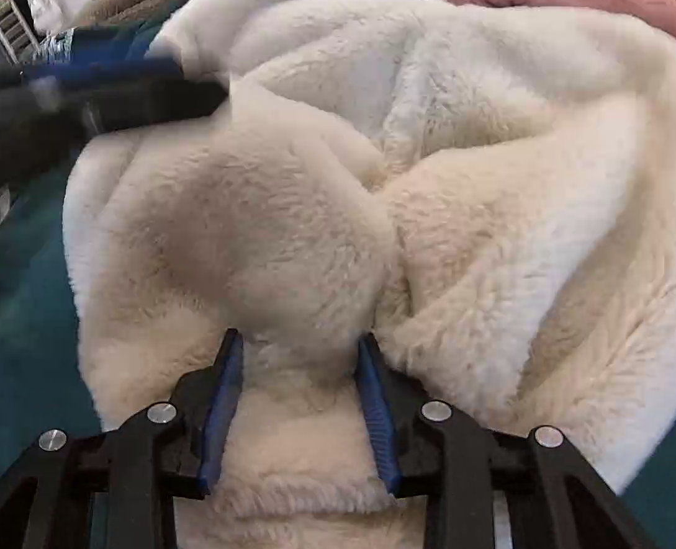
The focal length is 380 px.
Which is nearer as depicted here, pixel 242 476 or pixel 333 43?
pixel 242 476

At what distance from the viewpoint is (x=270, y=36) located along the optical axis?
0.482ft

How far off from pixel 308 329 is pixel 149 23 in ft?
0.956

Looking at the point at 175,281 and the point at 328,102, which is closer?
the point at 175,281

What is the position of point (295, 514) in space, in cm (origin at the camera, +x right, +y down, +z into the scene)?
(-0.9, 5.9, 8.0)

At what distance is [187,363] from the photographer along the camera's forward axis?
9.9 centimetres

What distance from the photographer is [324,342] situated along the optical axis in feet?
0.352

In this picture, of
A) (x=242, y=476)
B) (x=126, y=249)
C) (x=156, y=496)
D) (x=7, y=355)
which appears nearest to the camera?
(x=156, y=496)

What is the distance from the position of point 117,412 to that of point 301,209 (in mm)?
78

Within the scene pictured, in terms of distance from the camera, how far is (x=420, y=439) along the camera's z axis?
0.077 metres

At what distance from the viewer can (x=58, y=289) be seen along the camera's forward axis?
0.509 ft

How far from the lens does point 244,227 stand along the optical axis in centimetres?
10.6

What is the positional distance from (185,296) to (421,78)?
11.8 centimetres

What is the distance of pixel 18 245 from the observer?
0.582 ft

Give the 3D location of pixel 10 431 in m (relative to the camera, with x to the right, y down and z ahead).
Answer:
(-0.135, 0.071, 0.105)

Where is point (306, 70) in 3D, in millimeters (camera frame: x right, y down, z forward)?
(-12, -82, 138)

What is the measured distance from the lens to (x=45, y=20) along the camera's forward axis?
70.60 inches

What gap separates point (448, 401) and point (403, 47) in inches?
5.23

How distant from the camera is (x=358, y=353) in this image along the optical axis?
11.0cm

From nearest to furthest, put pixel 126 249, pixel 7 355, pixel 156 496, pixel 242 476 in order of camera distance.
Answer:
pixel 156 496
pixel 242 476
pixel 126 249
pixel 7 355

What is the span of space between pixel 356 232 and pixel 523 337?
0.054 metres

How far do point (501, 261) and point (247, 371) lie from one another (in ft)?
0.254

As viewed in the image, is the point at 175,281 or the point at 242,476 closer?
the point at 242,476
